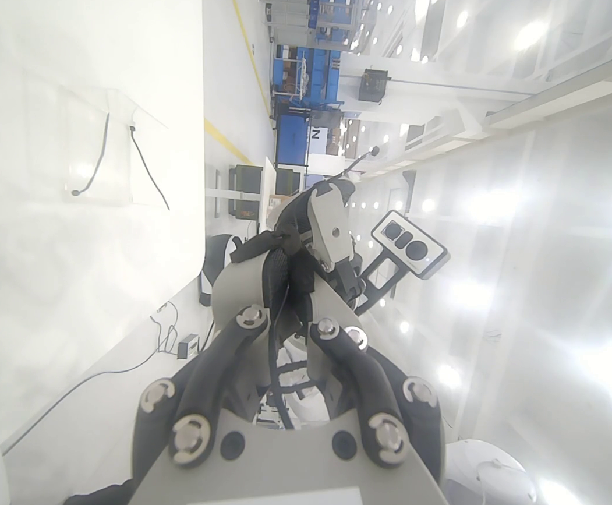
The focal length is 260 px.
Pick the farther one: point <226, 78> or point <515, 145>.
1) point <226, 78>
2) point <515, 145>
2
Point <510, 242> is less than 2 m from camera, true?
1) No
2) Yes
1
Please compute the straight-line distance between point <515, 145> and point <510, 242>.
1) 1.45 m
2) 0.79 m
1
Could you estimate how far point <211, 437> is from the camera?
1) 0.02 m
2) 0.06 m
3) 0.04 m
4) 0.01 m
2
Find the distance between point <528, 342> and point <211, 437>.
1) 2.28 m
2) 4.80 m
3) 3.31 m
2
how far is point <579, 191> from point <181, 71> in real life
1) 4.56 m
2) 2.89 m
1
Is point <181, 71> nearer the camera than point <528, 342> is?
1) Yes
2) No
1
